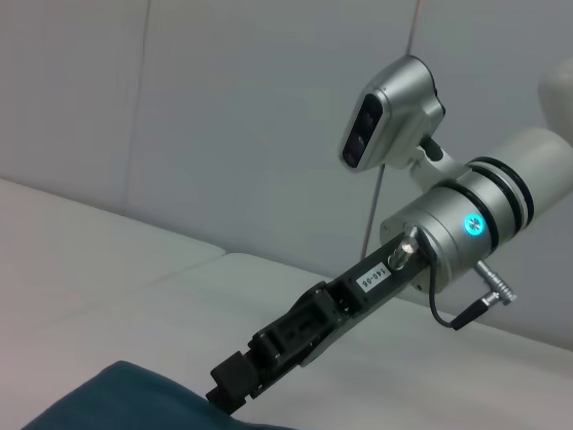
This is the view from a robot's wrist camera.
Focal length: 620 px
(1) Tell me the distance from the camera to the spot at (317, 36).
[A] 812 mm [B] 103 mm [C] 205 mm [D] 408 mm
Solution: [A] 812 mm
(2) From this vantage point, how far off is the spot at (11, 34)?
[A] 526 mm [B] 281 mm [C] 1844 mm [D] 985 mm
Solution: [D] 985 mm
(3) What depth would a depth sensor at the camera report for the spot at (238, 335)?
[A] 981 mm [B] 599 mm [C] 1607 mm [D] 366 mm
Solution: [B] 599 mm
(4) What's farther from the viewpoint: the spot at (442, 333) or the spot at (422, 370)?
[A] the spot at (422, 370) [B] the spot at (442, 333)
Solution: [B] the spot at (442, 333)
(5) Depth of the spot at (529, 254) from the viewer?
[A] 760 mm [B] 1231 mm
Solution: [A] 760 mm
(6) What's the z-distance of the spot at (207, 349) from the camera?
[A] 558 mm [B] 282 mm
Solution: [A] 558 mm
